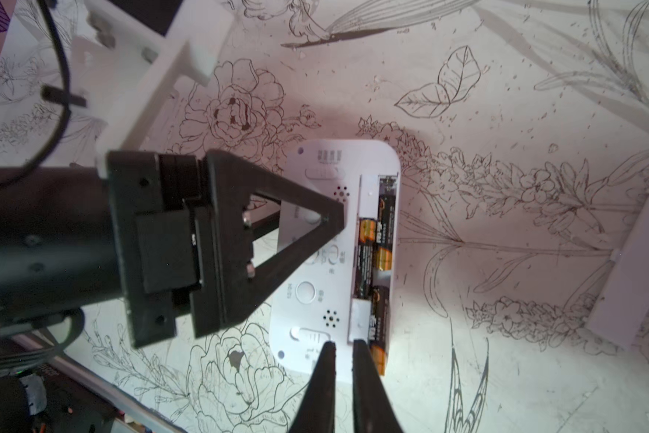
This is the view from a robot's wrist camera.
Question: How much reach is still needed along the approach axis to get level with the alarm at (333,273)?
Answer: about 5.8 cm

